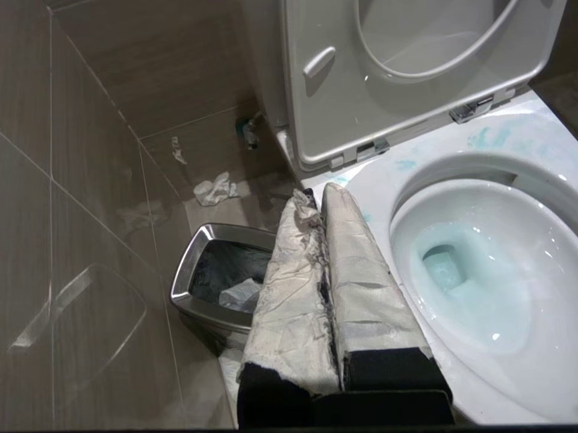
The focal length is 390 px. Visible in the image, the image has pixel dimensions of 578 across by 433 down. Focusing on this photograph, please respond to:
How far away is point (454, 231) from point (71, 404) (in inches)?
24.46

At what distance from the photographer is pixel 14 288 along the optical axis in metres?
0.32

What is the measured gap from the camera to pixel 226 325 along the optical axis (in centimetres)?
63.6

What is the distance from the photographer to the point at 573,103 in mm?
913

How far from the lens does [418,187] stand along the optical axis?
2.082 feet

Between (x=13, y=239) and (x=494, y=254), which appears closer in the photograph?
(x=13, y=239)

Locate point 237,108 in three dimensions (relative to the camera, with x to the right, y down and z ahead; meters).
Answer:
(-0.122, -0.253, 0.916)

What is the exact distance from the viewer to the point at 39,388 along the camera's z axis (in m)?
0.31

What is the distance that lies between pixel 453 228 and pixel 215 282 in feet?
1.52

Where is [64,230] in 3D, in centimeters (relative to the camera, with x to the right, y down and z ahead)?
(-25.5, 1.6, 43.4)

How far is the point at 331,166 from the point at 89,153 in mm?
371

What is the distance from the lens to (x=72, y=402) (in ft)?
1.13

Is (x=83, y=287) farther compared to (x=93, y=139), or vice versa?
(x=93, y=139)

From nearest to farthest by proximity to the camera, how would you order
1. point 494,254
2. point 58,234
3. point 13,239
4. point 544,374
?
1. point 13,239
2. point 58,234
3. point 544,374
4. point 494,254

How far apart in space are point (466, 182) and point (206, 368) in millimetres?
600

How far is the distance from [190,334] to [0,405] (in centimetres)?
50.6

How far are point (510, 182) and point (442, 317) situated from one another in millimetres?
243

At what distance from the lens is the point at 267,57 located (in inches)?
20.49

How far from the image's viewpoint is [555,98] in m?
0.95

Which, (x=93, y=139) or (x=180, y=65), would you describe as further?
(x=180, y=65)

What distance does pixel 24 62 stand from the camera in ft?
1.56

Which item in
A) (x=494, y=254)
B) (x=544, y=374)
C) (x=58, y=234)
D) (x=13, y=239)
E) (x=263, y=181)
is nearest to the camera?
(x=13, y=239)

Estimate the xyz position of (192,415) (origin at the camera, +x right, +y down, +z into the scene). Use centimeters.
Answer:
(-15.6, 32.1, 61.3)
